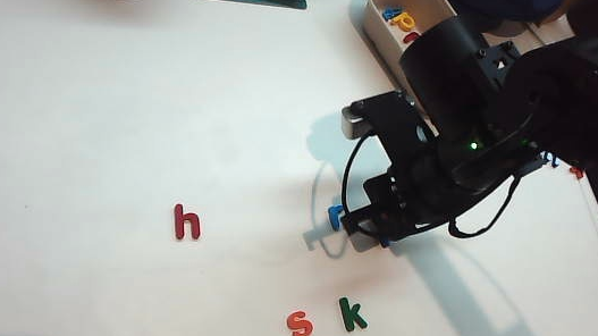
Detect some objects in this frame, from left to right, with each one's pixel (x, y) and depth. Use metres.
- red letter h: [180, 218], 0.458 m
- green letter k: [350, 313], 0.485 m

